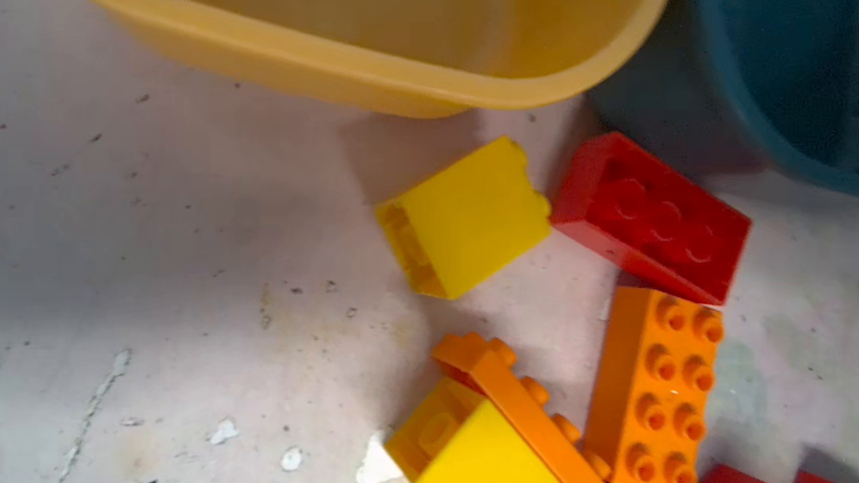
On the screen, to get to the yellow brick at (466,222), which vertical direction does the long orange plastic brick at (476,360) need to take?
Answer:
up
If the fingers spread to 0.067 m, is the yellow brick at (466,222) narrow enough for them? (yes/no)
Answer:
yes
